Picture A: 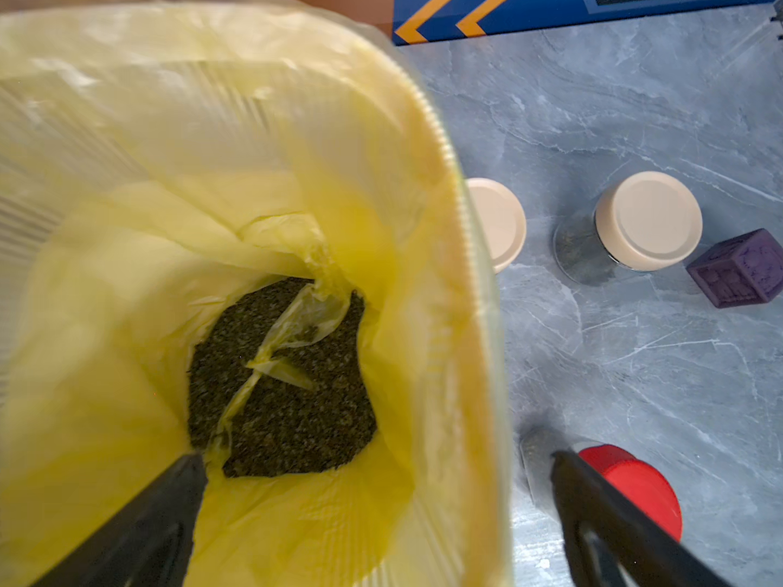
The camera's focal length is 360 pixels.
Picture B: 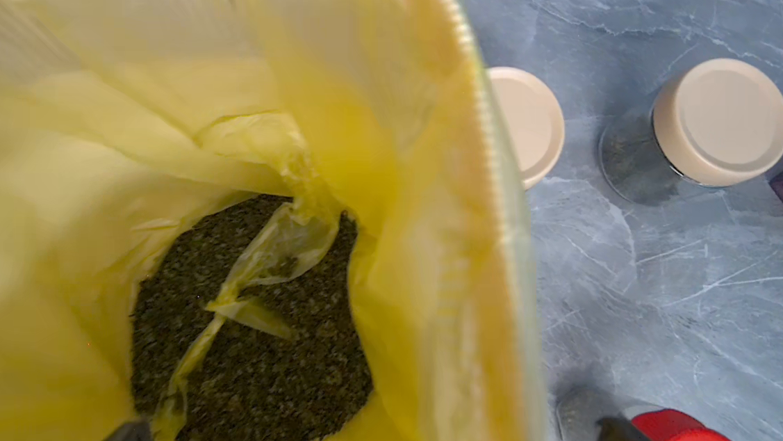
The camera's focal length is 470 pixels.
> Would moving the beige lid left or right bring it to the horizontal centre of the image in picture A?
left
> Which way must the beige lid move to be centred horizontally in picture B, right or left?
left
